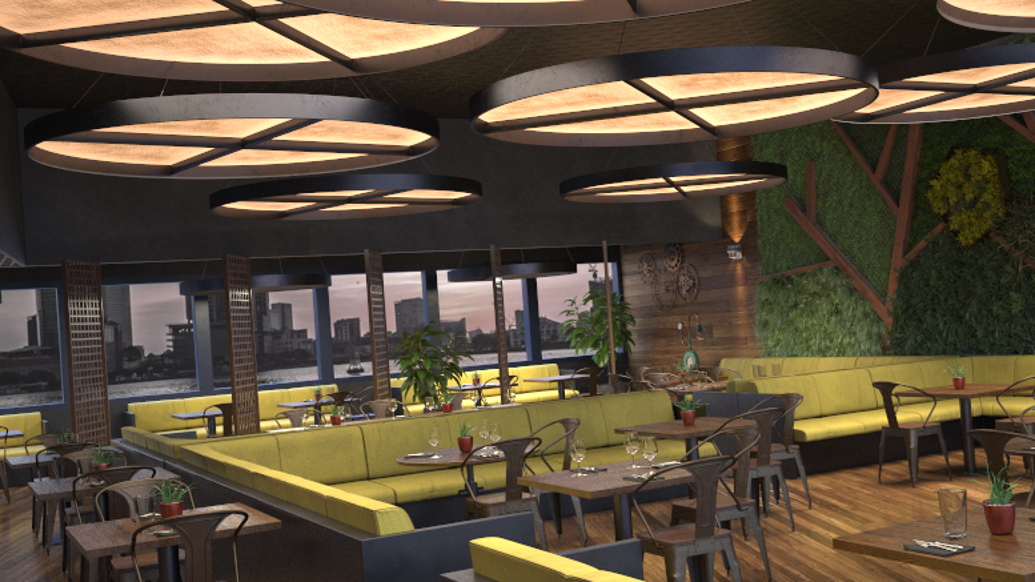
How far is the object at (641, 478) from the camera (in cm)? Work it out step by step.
Endpoints: (622, 478), (656, 477)
Physical size ≈ 18.4 cm
Size in pixels = √((656 - 622)² + (478 - 477)²) = 34 px
Focal length ≈ 1180 px
Depth = focal length × physical size / size in pixels = 1180 × 18.4 / 34 = 638.6 cm
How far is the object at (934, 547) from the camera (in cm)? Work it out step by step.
Endpoints: (905, 543), (968, 552)
Physical size ≈ 22.5 cm
Size in pixels = √((968 - 905)² + (552 - 543)²) = 64 px
Depth = focal length × physical size / size in pixels = 1180 × 22.5 / 64 = 414.8 cm
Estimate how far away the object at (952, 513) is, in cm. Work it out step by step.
Endpoints: (951, 487), (953, 540)
Physical size ≈ 19.3 cm
Size in pixels = √((953 - 951)² + (540 - 487)²) = 53 px
Depth = focal length × physical size / size in pixels = 1180 × 19.3 / 53 = 429.7 cm
